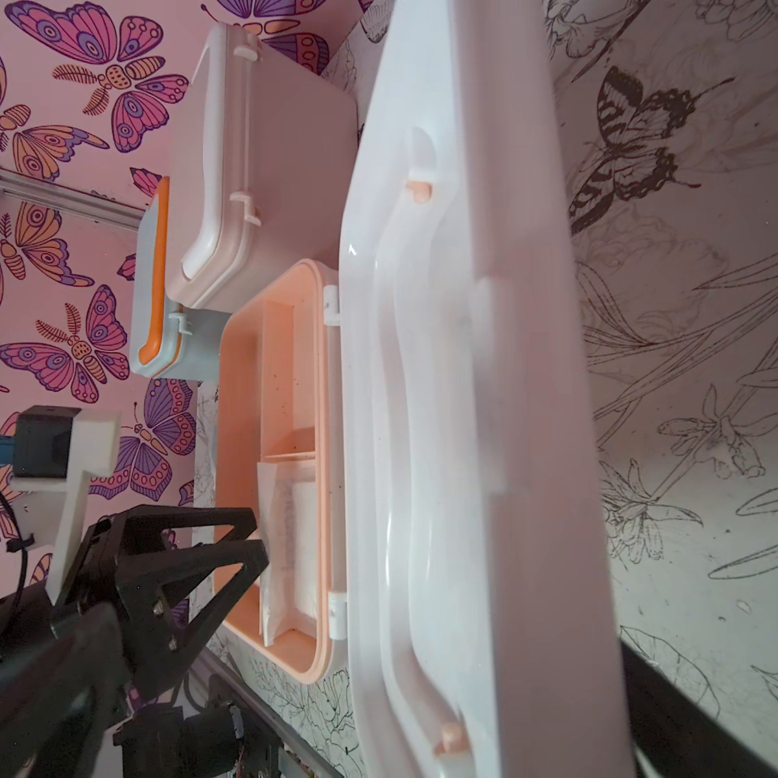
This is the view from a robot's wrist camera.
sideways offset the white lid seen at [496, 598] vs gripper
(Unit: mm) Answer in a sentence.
For the fingers to line up with the white lid seen at [496, 598], the hand should shift 21mm right.
